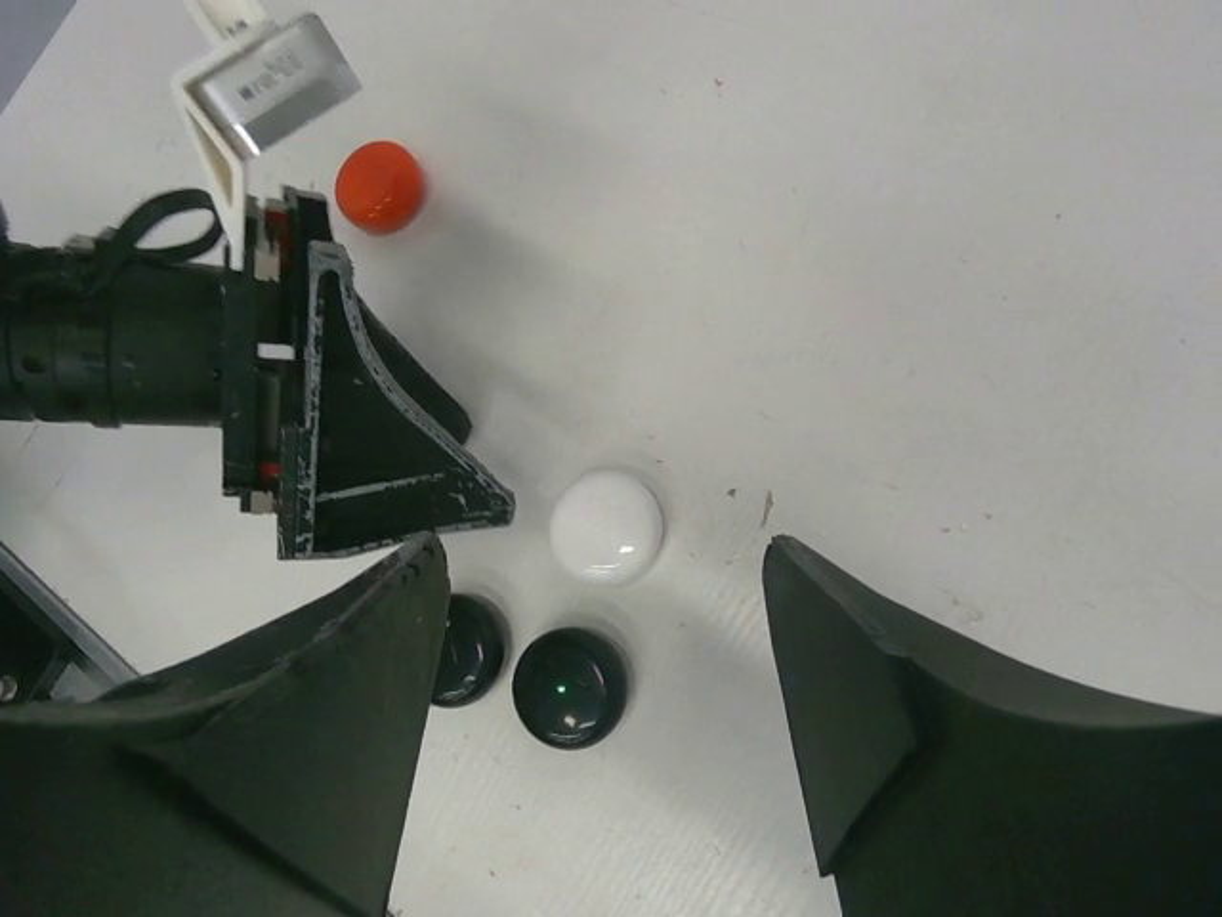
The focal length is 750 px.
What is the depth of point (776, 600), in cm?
14.2
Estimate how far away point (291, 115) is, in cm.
21.1
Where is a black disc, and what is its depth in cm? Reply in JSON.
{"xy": [569, 679], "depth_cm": 30.0}
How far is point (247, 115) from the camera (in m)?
0.205
